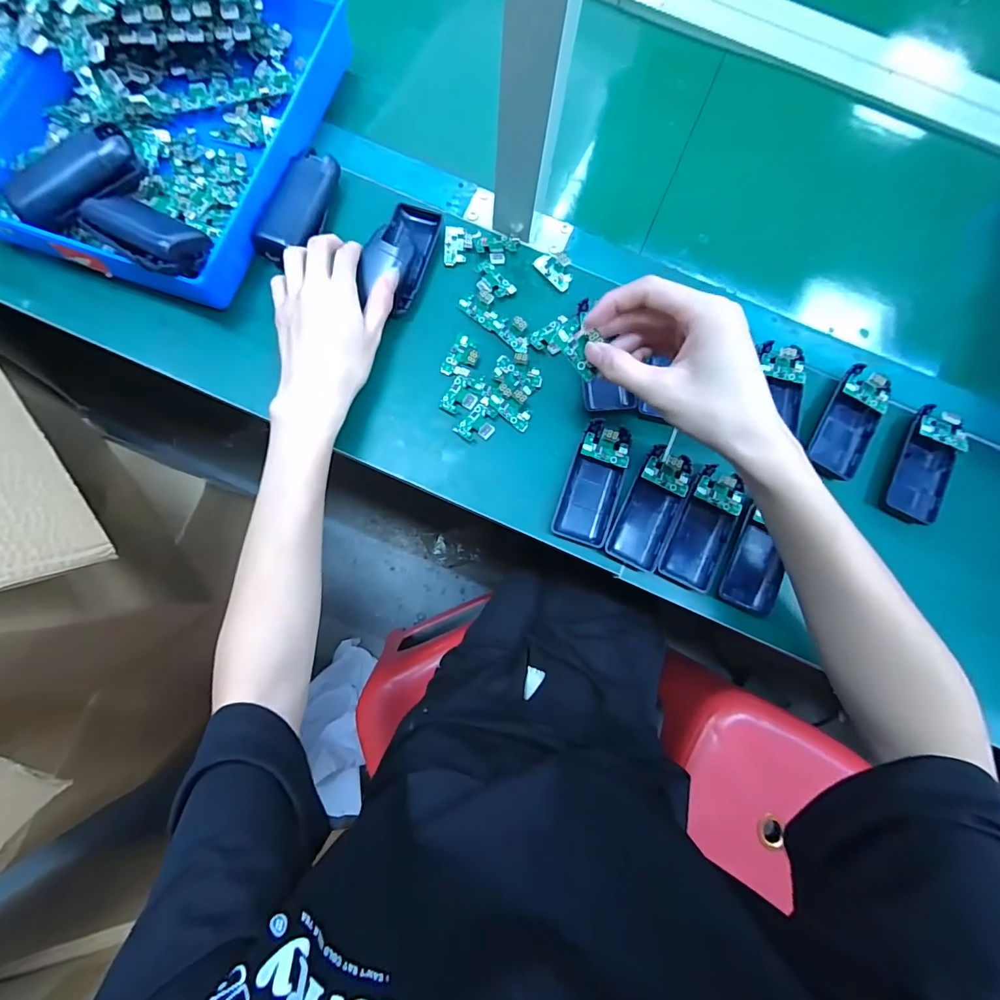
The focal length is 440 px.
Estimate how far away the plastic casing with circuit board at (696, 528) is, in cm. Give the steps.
Endpoints: (732, 473), (682, 585)
Actual size ≈ 10.1 cm
Apparent size = √((732 - 682)² + (585 - 473)²) = 123 px
Depth = focal length · actual size / apparent size = 440 · 10.1 / 123 = 36.1 cm
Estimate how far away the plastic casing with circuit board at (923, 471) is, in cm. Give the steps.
Endpoints: (949, 413), (900, 520)
Actual size ≈ 10.0 cm
Apparent size = √((949 - 900)² + (520 - 413)²) = 118 px
Depth = focal length · actual size / apparent size = 440 · 10.0 / 118 = 37.3 cm
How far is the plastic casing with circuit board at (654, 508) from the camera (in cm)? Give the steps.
Endpoints: (682, 455), (630, 567)
Actual size ≈ 10.1 cm
Apparent size = √((682 - 630)² + (567 - 455)²) = 123 px
Depth = focal length · actual size / apparent size = 440 · 10.1 / 123 = 36.1 cm
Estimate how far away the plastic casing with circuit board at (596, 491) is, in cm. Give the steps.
Endpoints: (611, 425), (575, 543)
Actual size ≈ 10.3 cm
Apparent size = √((611 - 575)² + (543 - 425)²) = 123 px
Depth = focal length · actual size / apparent size = 440 · 10.3 / 123 = 36.8 cm
